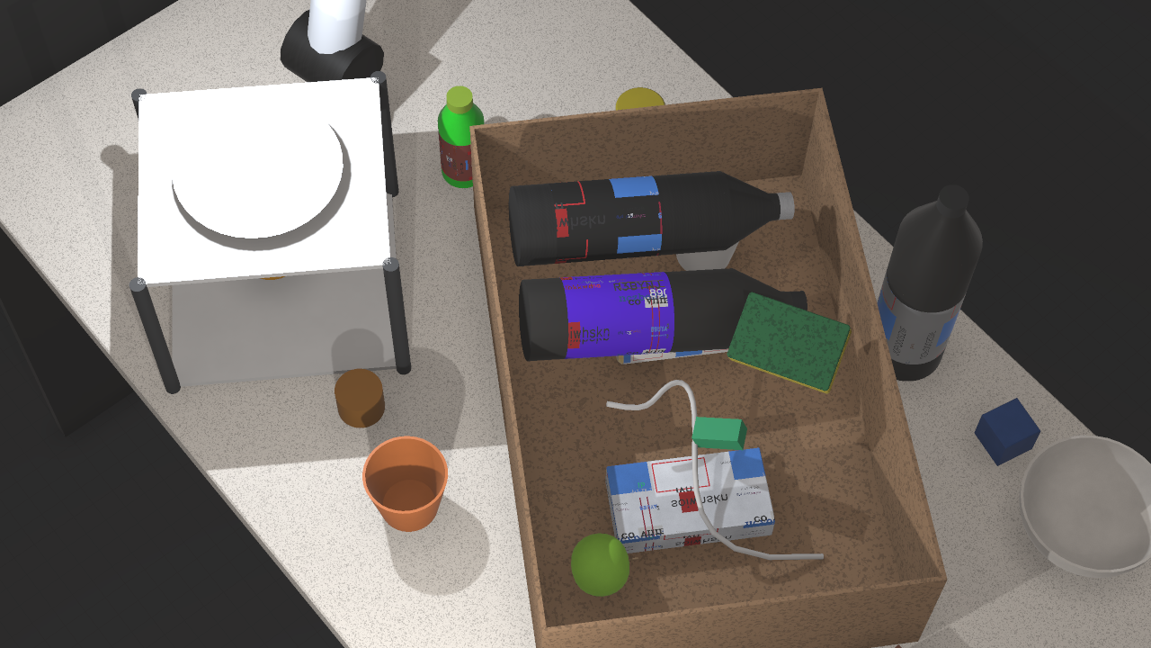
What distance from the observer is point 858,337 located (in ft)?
7.078

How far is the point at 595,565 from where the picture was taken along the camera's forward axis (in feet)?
6.663

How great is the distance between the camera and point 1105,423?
10.073 ft

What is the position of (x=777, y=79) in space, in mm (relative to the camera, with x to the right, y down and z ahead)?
(350, -423, 3392)

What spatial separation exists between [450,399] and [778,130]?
0.490 metres

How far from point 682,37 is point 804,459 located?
142.9cm

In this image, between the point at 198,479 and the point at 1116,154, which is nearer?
the point at 198,479

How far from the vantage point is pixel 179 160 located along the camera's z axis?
206.3 cm

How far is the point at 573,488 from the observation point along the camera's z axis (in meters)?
2.143

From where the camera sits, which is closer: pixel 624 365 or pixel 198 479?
pixel 624 365

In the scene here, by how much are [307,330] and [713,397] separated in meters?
0.468

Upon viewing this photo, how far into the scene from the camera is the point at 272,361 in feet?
7.254

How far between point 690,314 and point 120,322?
2.164ft

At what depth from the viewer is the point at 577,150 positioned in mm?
2241

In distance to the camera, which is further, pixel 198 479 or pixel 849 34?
pixel 849 34

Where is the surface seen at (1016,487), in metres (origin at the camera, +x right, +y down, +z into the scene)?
(0.485, 0.180, 2.156)

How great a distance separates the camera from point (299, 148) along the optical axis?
2.087m
